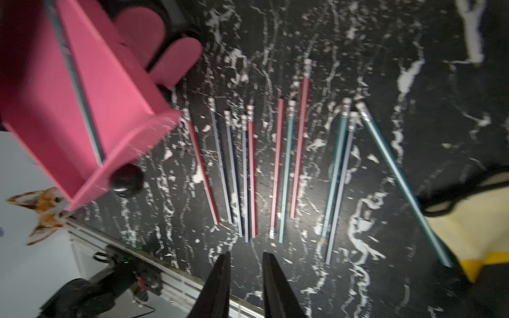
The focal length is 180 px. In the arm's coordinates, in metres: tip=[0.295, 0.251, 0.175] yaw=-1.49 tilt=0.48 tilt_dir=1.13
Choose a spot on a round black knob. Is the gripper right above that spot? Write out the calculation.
Round black knob: at (126, 179)
Going straight down, the gripper lands at: (297, 176)
Offset right in the image ≈ -0.132 m
Offset up in the image ≈ 0.018 m
Image right, in the arm's axes = (cos(yaw), sin(yaw)) = (cos(-1.49), sin(-1.49)) = (0.081, -0.997)
Image up, in the arm's axes = (-sin(yaw), cos(yaw)) = (0.997, 0.081)
Move = offset right · image right + offset up · image up = -0.132 · (0.081, -0.997) + 0.018 · (0.997, 0.081) = (0.007, 0.133) m
Goal = tip + move = (0.295, 0.251) + (0.007, 0.133) = (0.302, 0.384) m
Distance to move = √(0.007² + 0.133²) = 0.133 m
Lined up (within 0.02 m)? 0.133 ≥ 0.02, so no
